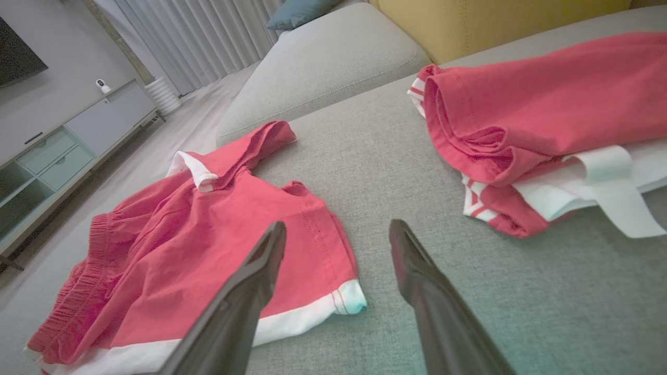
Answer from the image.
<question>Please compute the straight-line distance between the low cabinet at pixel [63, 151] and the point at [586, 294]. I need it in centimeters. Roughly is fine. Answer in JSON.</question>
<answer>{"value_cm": 272}</answer>
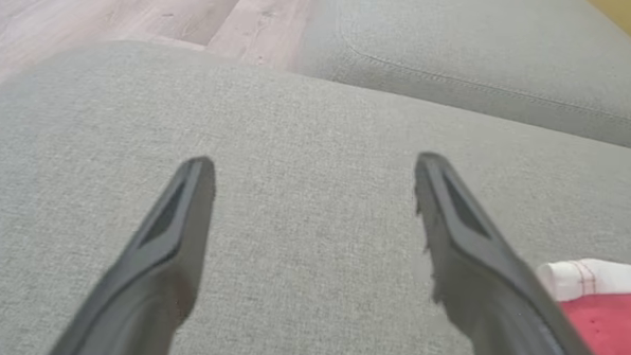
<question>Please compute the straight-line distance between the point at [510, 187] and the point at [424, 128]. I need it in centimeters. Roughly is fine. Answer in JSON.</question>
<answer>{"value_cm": 9}</answer>
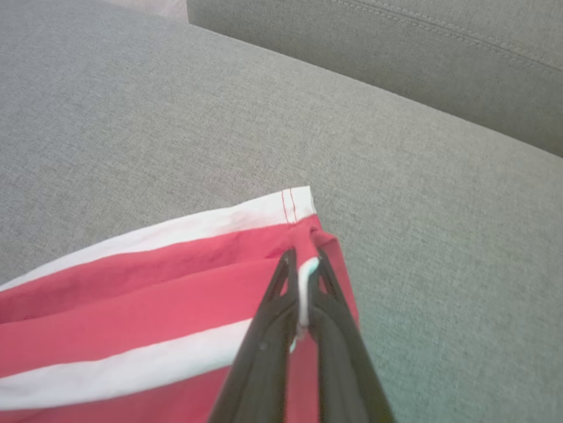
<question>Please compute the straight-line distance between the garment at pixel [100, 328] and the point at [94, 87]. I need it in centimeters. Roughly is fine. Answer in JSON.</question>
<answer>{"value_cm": 19}</answer>
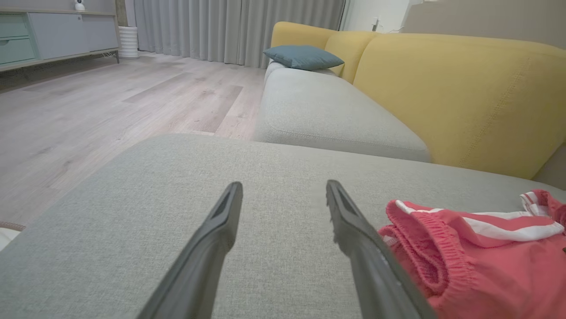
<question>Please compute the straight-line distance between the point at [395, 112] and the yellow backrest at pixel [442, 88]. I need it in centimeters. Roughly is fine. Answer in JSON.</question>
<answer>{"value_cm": 25}</answer>
